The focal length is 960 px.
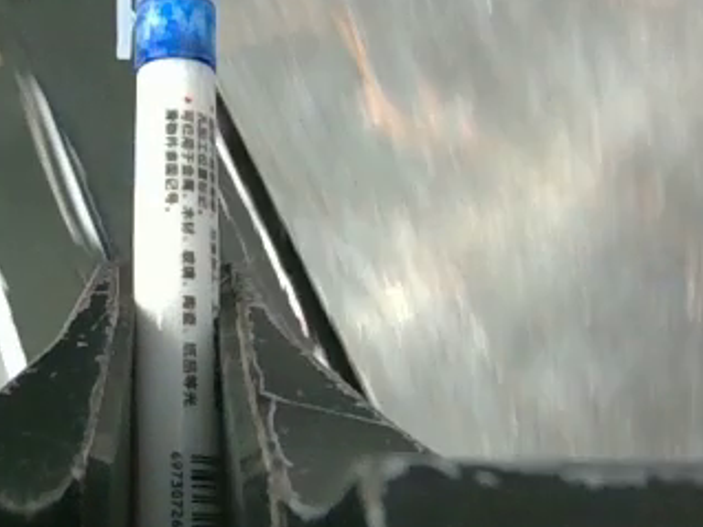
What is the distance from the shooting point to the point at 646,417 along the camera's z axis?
24.2 cm

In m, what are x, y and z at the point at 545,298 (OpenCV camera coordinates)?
(0.048, 0.008, 0.255)

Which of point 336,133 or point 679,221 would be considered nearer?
point 679,221

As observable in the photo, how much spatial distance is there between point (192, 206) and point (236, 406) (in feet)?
0.117

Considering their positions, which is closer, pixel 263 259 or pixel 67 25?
pixel 263 259

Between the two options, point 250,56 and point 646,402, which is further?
point 250,56

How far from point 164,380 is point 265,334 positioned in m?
0.014

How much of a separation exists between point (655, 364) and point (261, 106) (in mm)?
138

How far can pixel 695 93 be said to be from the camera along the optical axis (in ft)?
0.786

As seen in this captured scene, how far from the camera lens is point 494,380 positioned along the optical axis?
0.261 metres

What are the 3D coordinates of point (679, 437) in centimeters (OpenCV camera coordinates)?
(7.4, 3.9, 23.9)

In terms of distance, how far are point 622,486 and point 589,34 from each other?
0.232 meters

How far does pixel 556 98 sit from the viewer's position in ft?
0.840

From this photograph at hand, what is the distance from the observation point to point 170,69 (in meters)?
0.128

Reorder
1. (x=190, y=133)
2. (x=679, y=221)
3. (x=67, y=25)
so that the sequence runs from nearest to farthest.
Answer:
(x=190, y=133) < (x=679, y=221) < (x=67, y=25)

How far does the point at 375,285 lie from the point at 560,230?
55mm

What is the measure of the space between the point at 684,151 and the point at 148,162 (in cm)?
15.7

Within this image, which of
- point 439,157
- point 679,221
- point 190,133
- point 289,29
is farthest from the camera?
point 289,29

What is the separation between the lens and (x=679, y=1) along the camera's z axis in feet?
0.794

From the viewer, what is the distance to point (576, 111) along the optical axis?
0.831ft

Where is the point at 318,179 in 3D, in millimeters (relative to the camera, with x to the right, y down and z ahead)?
(-11, -26, 291)

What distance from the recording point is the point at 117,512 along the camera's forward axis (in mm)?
87

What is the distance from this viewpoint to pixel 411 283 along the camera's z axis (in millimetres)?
274
